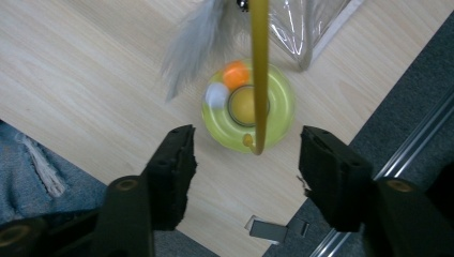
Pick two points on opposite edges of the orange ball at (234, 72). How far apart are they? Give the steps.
True size ≈ 2.3 cm
Opposite edges: (230, 63), (240, 86)
Apparent size = √((240 - 230)² + (86 - 63)²) = 25 px
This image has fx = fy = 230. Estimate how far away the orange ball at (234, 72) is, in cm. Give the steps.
Depth = focal length · true size / apparent size = 230 · 2.3 / 25 = 21.2 cm
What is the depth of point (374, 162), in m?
1.000
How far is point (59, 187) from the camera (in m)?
0.281
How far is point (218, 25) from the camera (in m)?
0.247
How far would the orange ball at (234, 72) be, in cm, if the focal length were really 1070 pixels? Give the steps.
Depth = focal length · true size / apparent size = 1070 · 2.3 / 25 = 98.4 cm
